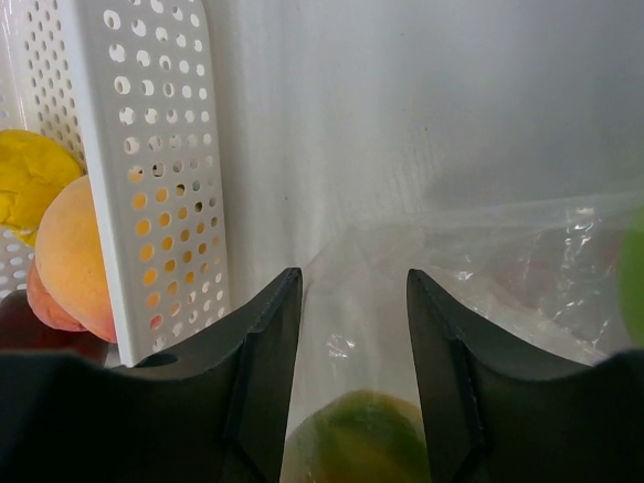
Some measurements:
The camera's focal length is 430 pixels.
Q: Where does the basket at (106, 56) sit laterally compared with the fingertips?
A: left: 3.5 inches
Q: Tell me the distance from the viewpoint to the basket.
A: approximately 6.1 inches
